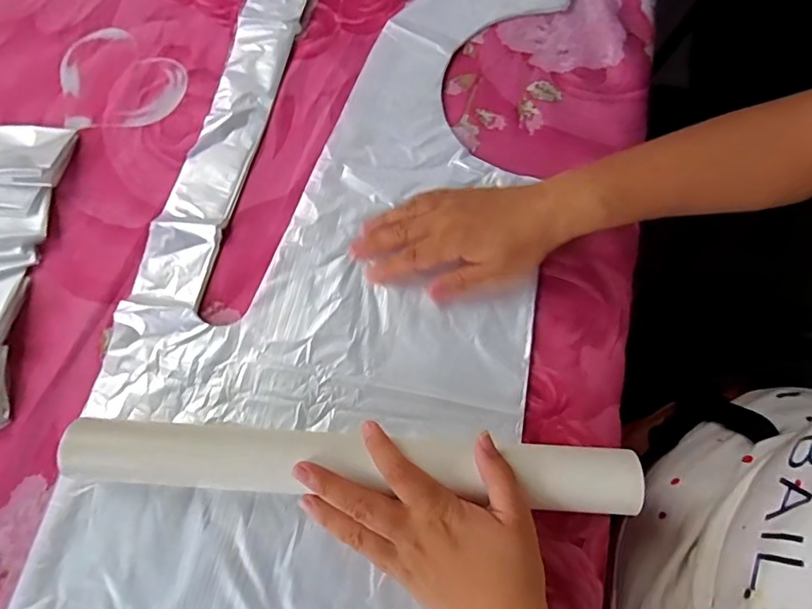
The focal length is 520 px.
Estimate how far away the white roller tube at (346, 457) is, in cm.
34.1
